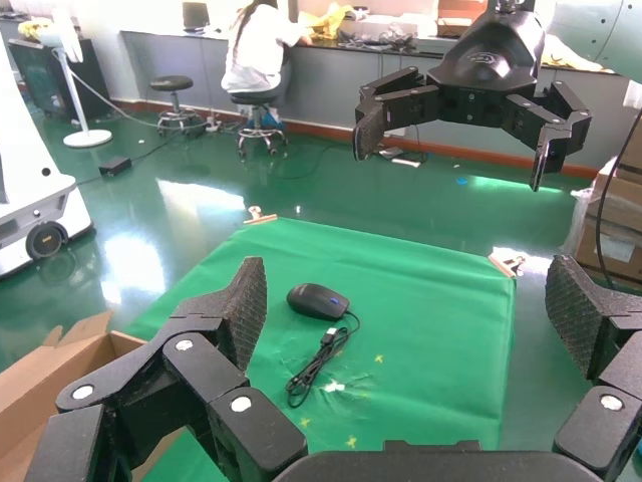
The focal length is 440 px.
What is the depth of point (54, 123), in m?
3.71
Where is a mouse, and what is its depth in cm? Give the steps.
Position in the image: (316, 300)
Endpoints: (288, 293), (348, 310)
Apparent span = sqrt((348 - 288)**2 + (310 - 293)**2) = 62 px
Physical span ~ 10.8 cm
Depth = focal length * physical span / apparent span = 440 * 10.8 / 62 = 76.6 cm
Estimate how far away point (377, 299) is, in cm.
79.0
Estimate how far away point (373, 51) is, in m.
3.08
